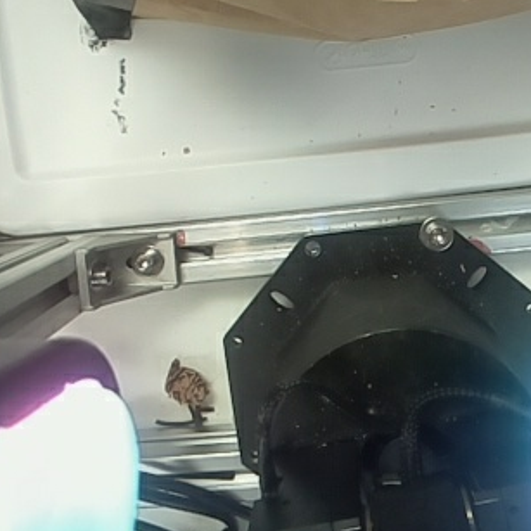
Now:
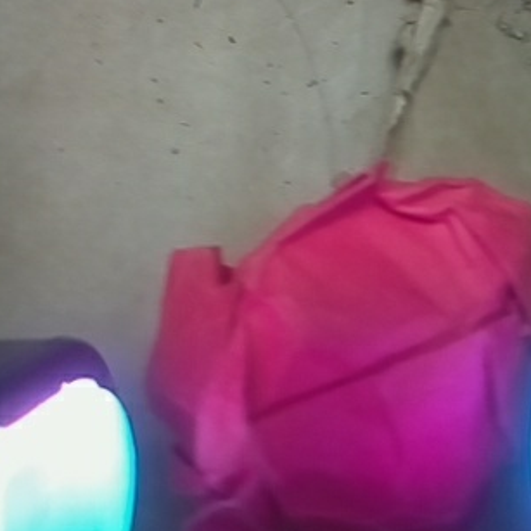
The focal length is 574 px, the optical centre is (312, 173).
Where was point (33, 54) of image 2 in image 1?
out of view
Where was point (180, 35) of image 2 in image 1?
out of view
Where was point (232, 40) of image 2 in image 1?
out of view
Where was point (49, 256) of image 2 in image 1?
out of view
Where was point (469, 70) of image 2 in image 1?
out of view
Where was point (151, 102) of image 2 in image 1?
out of view
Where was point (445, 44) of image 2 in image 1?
out of view
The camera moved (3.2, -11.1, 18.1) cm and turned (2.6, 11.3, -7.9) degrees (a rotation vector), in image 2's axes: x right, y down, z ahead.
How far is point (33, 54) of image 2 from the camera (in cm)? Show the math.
In image 1: out of view, so can't triangulate
Depth by eye: about 9.2 cm
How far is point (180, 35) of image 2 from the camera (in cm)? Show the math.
In image 1: out of view, so can't triangulate
Depth by eye: about 9.6 cm
